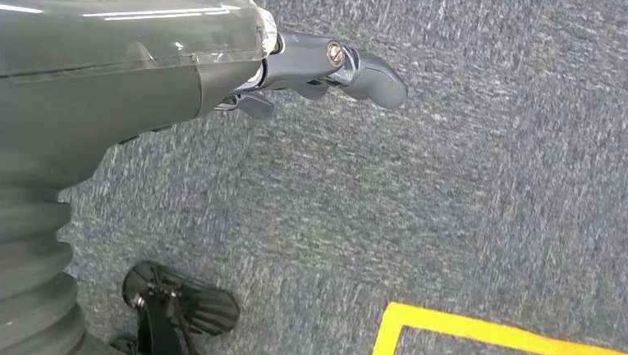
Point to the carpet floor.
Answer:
[475,197]

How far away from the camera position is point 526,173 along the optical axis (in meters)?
0.571

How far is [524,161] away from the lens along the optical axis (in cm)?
57.0

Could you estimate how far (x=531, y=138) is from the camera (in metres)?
0.568

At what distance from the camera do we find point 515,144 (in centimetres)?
56.8

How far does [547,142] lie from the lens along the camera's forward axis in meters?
0.569

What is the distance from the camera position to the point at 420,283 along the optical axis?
0.580 m
